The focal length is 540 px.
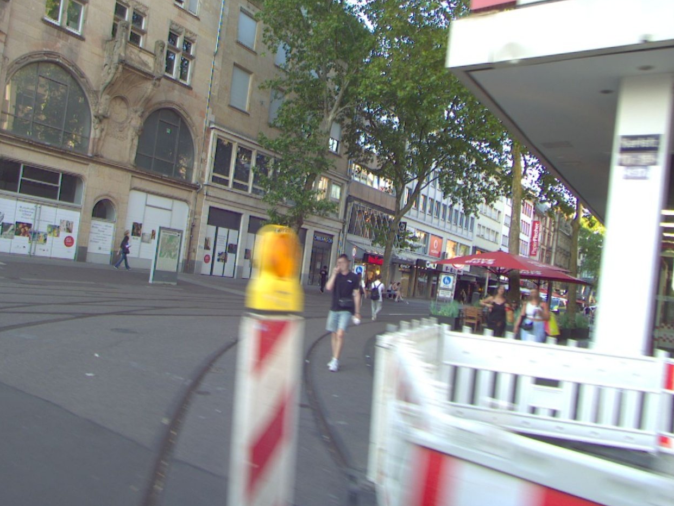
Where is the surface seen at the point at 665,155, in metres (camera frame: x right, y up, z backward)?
(3.68, 1.07, -6.53)

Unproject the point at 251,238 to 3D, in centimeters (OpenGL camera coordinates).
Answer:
(-589, 96, -3599)

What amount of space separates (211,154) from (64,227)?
1014 centimetres

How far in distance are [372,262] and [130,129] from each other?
27.1 m

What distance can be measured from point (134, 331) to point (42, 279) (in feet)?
36.6

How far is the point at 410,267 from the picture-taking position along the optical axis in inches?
2047

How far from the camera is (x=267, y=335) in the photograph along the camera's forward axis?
1229cm

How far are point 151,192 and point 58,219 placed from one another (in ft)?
18.2

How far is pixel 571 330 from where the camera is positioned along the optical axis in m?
22.8

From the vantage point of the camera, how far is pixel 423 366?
16.8ft

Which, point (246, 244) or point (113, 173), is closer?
point (113, 173)

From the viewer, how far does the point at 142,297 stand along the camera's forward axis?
17724 millimetres

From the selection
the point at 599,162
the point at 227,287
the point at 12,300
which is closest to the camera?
the point at 599,162

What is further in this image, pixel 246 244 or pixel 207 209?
pixel 246 244

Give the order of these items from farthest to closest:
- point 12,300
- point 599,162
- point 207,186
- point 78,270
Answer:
point 207,186
point 78,270
point 12,300
point 599,162

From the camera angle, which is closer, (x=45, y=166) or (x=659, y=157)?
(x=659, y=157)

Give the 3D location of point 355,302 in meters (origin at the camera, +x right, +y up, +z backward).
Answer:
(0.28, -0.77, -8.78)

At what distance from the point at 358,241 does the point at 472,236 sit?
29.6 metres

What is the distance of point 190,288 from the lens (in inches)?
997

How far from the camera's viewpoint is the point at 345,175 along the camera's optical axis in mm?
45190

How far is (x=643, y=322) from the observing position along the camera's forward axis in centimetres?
652

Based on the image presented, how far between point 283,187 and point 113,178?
31.1 feet

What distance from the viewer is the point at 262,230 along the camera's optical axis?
3091 cm
